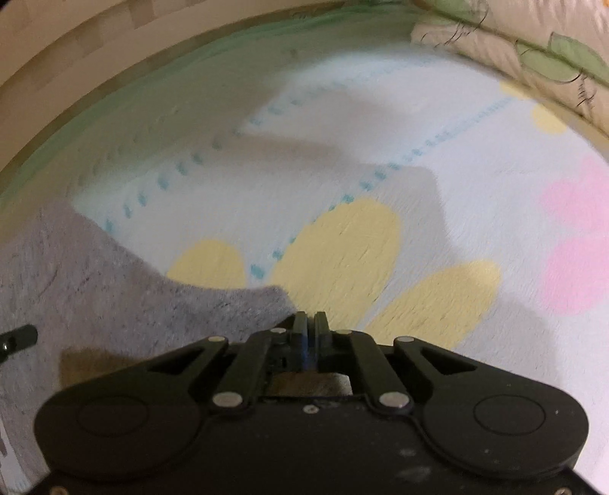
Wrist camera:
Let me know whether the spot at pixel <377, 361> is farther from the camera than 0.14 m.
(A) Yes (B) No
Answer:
B
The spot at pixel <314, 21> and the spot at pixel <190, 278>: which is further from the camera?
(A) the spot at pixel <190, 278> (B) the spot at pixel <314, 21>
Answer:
B
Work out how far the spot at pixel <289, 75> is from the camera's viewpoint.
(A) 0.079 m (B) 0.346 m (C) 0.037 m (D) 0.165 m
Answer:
B
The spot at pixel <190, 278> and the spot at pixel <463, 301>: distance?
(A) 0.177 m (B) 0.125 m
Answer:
A
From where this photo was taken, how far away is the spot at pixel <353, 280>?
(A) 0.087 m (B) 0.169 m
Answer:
B
